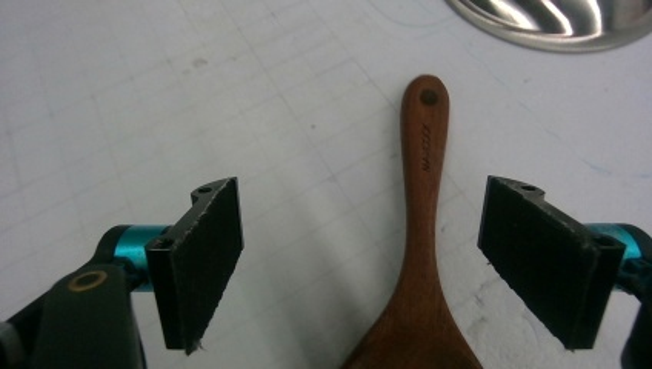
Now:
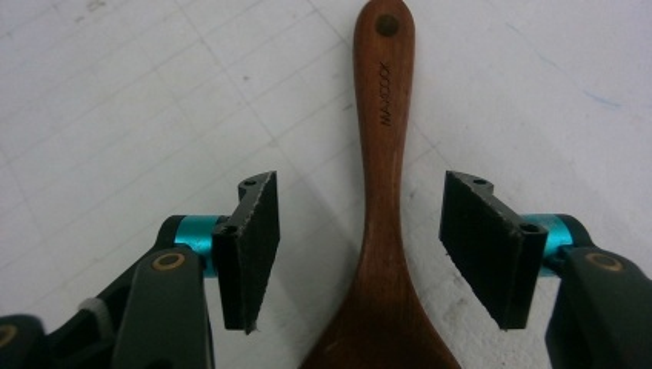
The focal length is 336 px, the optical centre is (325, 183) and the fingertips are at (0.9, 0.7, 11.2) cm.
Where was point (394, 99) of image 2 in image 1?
[433, 152]
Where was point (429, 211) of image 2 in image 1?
[456, 243]
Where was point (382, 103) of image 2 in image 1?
[423, 154]
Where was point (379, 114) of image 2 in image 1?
[421, 162]
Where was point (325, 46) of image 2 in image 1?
[377, 108]
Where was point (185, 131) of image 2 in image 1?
[262, 162]
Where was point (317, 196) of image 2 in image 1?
[366, 222]
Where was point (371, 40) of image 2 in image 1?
[416, 107]
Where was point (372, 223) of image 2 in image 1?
[412, 245]
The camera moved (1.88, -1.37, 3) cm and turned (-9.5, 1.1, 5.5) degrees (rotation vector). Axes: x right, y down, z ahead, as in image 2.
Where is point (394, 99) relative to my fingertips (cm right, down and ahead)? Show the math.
Match in image 1: (433, 152)
Lens distortion: small
With the camera's turn undone = (433, 152) rotated by (9.5, -1.1, -5.5) degrees = (423, 85)
Disparity in x = 423 − 394 = 29 px
Pixels from centre = 423 − 325 = 98 px
Depth = (focal length × move right − pixels from centre × move ahead) / disparity = (336 × 1.88 − 98 × 3) / 29 = (631.68 − 294) / 29 = 337.68 / 29 = 11.6 cm
Right of the camera = (x − centre x) × depth / focal length = (394 − 325) × 11.6 / 336 = 2.4 cm
Down from the camera = (y − centre y) × depth / focal length = (99 − 183) × 11.6 / 336 = -2.9 cm
Offset = (right, down, depth) − fingertips = (2.4, -2.9, 11.6) − (0.9, 0.7, 11.2) = (1.5, -3.6, 0.4) cm
If I closed now, would that point be between the fingertips? no
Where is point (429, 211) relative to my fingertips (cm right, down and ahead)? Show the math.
Match in image 1: (456, 243)
Lens distortion: small
With the camera's turn undone = (456, 243) rotated by (9.5, -1.1, -5.5) degrees = (449, 174)
Disparity in y = 174 − 211 = -37 px
Pixels from centre = 174 − 183 = -9 px
Depth = (focal length × move down − pixels from centre × move ahead) / disparity = (336 × (-1.37) − (-9) × 3) / (-37) = (-460.32 − (-27)) / (-37) = -433.32 / (-37) = 11.7 cm
Right of the camera = (x − centre x) × depth / focal length = (429 − 325) × 11.7 / 336 = 3.6 cm
Down from the camera = (y − centre y) × depth / focal length = (211 − 183) × 11.7 / 336 = 1.0 cm
Offset = (right, down, depth) − fingertips = (3.6, 1.0, 11.7) − (0.9, 0.7, 11.2) = (2.7, 0.3, 0.5) cm
If I closed now, would that point be between the fingertips? maybe
